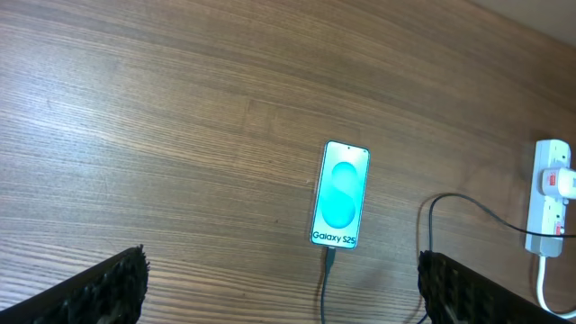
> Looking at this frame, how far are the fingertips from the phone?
approximately 329 mm
